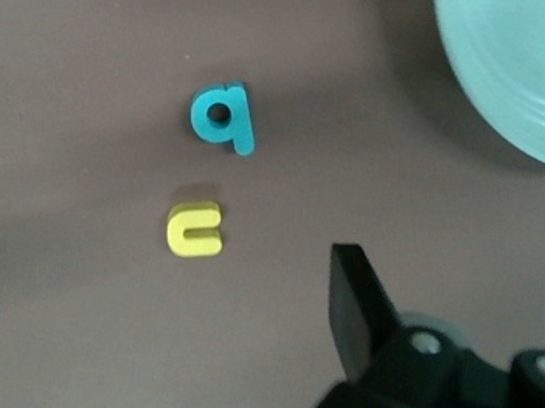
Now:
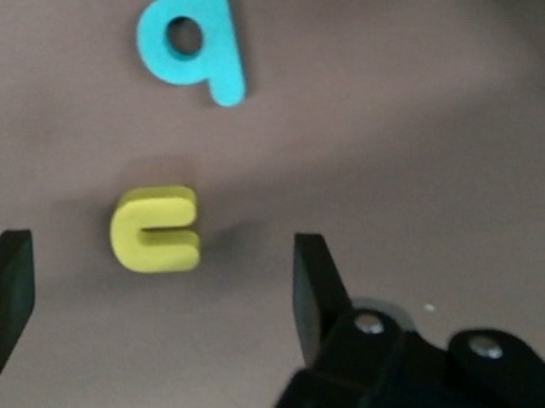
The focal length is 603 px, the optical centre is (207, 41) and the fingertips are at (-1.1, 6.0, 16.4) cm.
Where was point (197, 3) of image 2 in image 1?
[228, 96]
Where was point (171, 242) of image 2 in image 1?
[204, 237]
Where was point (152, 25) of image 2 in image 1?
[200, 108]
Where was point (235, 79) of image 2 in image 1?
[249, 141]
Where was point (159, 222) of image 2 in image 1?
[196, 225]
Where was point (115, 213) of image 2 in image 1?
[169, 219]
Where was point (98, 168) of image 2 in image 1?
[159, 190]
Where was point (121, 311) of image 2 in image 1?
[171, 282]
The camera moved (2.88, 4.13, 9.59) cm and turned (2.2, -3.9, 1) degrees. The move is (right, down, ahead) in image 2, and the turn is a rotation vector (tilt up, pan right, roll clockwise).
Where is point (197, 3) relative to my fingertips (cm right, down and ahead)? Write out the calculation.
In image 1: (228, 96)
Lens distortion: small
With the camera's turn undone = (228, 96) rotated by (-2.2, 3.9, -1) degrees = (271, 119)
Parallax in y = 119 - 3 = 116 px
Pixels from centre = 119 - 41 = 78 px
Depth = (focal length · move down - pixels from centre · move ahead) / parallax = (603 · 4.13 - 78 · 9.59) / 116 = (2490.39 - 748.02) / 116 = 1742.37 / 116 = 15.0 cm
Right of the camera = (x - centre x) · depth / focal length = (197 - 207) · 15.0 / 603 = -0.2 cm
Down from the camera = (y - centre y) · depth / focal length = (3 - 41) · 15.0 / 603 = -0.9 cm
Offset = (right, down, depth) - fingertips = (-0.2, -0.9, 15.0) - (-1.1, 6.0, 16.4) = (0.9, -6.9, -1.4) cm
Would the fingertips close on that exact spot? no
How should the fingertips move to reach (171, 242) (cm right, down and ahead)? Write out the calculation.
In image 1: (204, 237)
Lens distortion: small
With the camera's turn undone = (204, 237) rotated by (-2.2, 3.9, -1) degrees = (249, 263)
Parallax in x = 249 - 171 = 78 px
Pixels from centre = 249 - 207 = 42 px
Depth = (focal length · move right - pixels from centre · move ahead) / parallax = (603 · 2.88 - 42 · 9.59) / 78 = (1736.64 - 402.78) / 78 = 1333.86 / 78 = 17.1 cm
Right of the camera = (x - centre x) · depth / focal length = (171 - 207) · 17.1 / 603 = -1.0 cm
Down from the camera = (y - centre y) · depth / focal length = (242 - 41) · 17.1 / 603 = 5.7 cm
Offset = (right, down, depth) - fingertips = (-1.0, 5.7, 17.1) - (-1.1, 6.0, 16.4) = (0.1, -0.3, 0.7) cm
Would the fingertips close on that exact spot? maybe
